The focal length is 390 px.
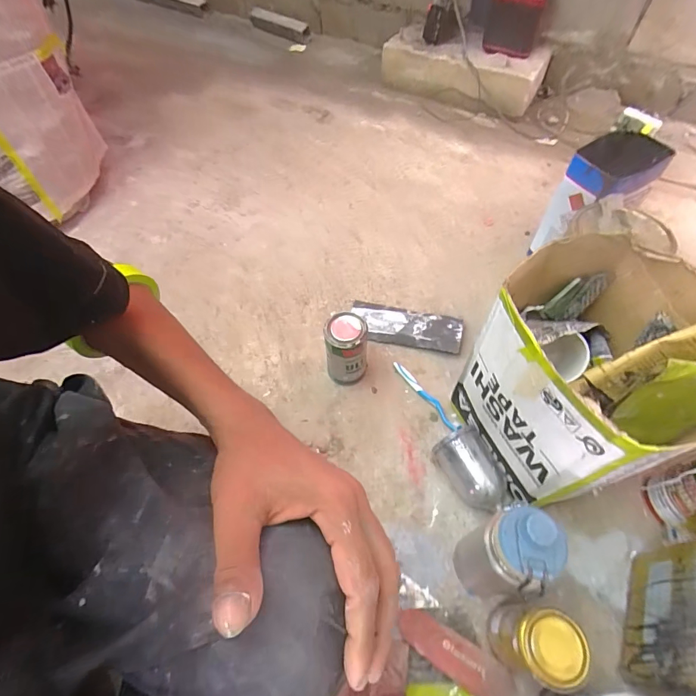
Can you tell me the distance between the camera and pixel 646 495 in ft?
2.014

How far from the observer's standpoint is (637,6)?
1.059 meters

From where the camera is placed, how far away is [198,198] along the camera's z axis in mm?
1047

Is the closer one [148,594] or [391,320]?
[148,594]

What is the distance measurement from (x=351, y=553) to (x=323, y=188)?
3.285ft

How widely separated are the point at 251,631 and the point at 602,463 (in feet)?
1.195

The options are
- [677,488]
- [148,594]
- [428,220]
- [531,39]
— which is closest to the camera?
[148,594]

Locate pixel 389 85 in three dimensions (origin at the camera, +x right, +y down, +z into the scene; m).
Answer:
(0.131, -0.832, 1.250)

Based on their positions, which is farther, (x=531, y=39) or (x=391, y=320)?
(x=531, y=39)

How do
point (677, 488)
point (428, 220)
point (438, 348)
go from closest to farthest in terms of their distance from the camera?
point (677, 488)
point (438, 348)
point (428, 220)

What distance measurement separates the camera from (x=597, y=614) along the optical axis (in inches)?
21.34

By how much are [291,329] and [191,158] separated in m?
0.658

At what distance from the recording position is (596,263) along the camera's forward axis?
532 mm

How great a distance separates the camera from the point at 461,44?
4.071ft

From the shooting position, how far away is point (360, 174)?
1076 millimetres

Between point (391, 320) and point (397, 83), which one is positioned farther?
point (397, 83)

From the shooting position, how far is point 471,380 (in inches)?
23.66

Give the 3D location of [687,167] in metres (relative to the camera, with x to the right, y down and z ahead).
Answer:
(0.849, -0.450, 0.986)

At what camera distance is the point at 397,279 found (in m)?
0.891

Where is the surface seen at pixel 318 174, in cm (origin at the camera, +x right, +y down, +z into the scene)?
(-8.0, -47.4, 107.5)

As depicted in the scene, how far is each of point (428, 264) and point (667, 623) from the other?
71.3 centimetres

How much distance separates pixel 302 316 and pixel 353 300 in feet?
0.383

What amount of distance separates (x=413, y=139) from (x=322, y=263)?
55.2 centimetres
